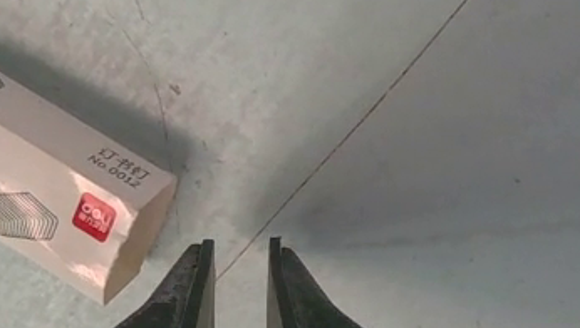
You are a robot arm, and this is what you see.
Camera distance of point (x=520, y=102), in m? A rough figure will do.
0.13 m.

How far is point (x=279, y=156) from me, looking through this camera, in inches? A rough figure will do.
6 in.

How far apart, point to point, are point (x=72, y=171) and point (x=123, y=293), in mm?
45 mm.

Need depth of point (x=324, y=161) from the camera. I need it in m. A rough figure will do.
0.15 m.

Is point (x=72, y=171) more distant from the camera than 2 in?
Yes.

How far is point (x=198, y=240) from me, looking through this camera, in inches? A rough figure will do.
6 in.

